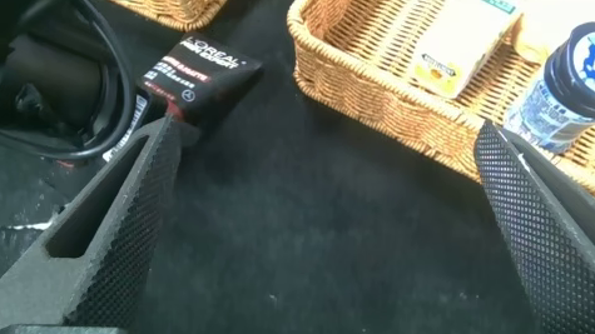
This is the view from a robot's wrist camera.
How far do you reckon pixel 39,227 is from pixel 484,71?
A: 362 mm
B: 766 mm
A

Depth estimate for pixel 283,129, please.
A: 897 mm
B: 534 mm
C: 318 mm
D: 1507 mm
C

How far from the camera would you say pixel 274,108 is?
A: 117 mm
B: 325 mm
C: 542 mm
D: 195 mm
B

